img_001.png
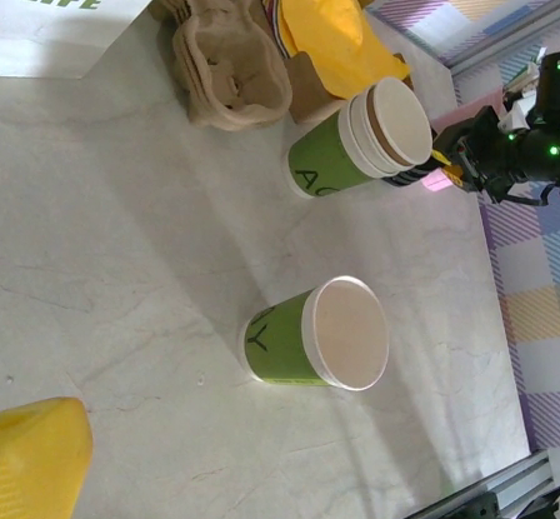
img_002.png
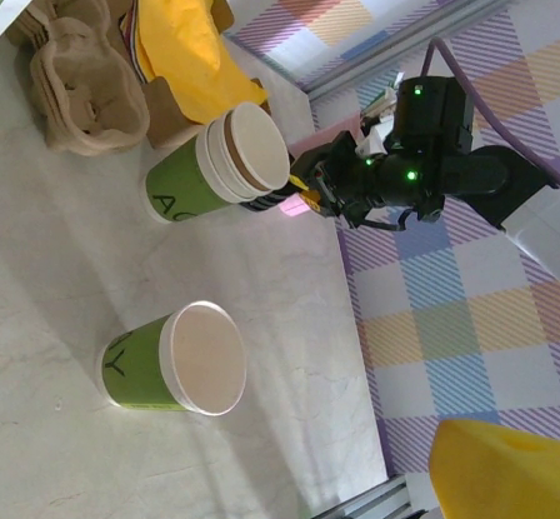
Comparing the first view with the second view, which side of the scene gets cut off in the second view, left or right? Left.
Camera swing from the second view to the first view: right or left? Left.
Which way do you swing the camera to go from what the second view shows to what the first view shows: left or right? Left.
